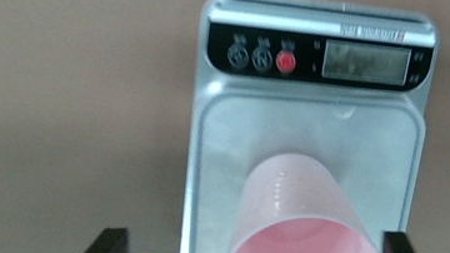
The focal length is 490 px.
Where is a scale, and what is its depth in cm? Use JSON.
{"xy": [325, 82], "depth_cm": 30.2}
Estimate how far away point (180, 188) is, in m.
0.336
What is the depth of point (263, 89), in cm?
29.3
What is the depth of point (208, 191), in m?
0.302
